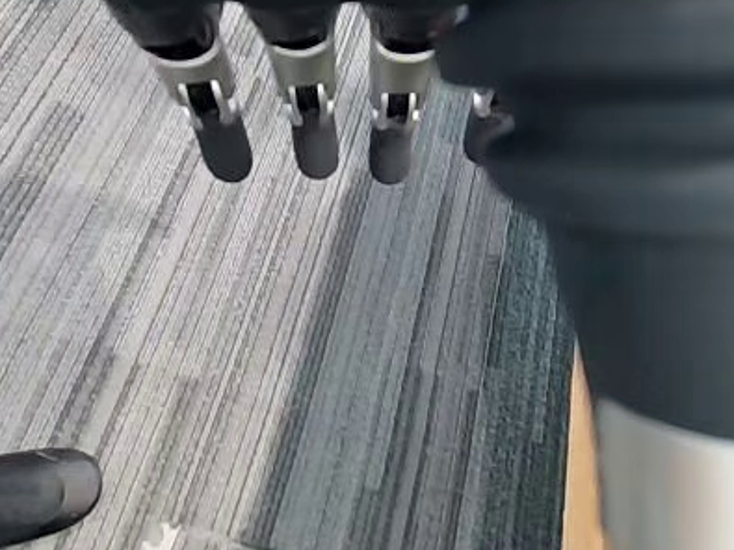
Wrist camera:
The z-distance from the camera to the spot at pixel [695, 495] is seven centimetres.
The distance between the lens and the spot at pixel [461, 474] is fifty-seven centimetres.
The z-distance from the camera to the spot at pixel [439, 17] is twelve centimetres.
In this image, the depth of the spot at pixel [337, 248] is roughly fifty-eight centimetres.
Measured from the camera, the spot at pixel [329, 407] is fifty-four centimetres away.
